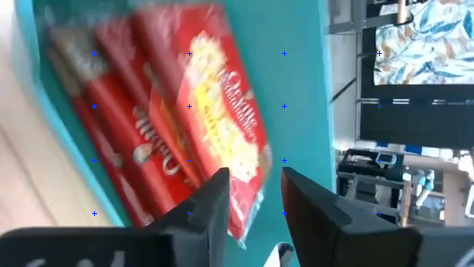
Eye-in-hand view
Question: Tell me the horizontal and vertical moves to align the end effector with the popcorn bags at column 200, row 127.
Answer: left: 3.4 centimeters, up: 0.5 centimeters

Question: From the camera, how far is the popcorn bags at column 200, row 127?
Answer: 15.7 centimeters

